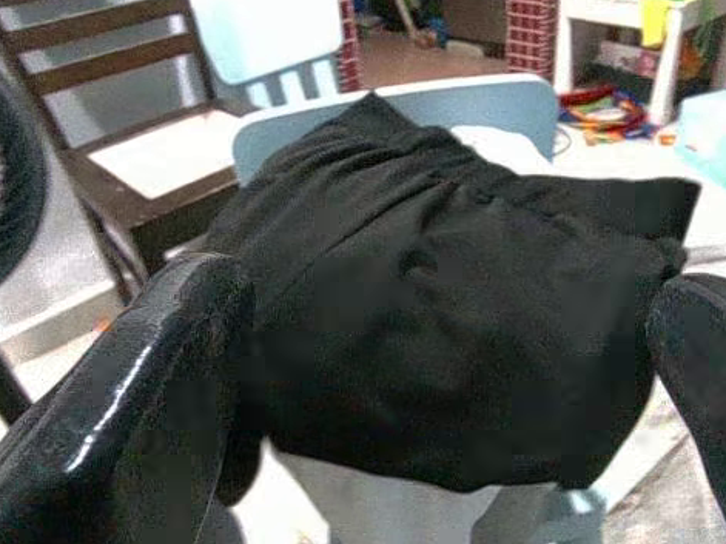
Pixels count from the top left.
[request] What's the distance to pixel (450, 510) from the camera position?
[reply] 0.436 metres
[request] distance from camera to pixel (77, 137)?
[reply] 1.258 metres
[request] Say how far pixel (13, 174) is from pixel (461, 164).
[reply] 0.372 metres
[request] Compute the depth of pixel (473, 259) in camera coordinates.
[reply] 0.399 metres
